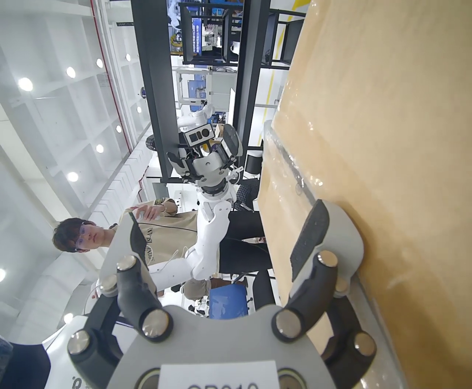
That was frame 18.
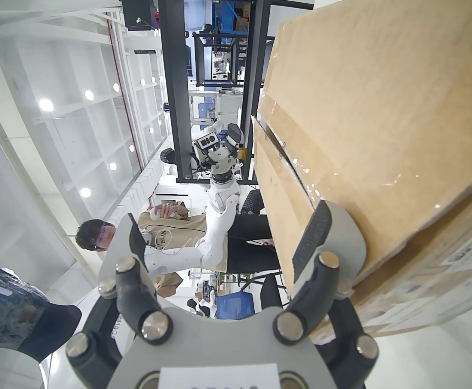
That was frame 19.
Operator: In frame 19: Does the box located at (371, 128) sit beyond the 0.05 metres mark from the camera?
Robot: yes
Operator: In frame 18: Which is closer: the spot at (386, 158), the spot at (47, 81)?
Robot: The spot at (386, 158), I think.
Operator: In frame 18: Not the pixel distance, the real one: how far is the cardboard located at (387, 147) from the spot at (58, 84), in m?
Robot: 5.11 metres or so.
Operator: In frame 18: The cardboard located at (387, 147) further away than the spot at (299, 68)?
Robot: no
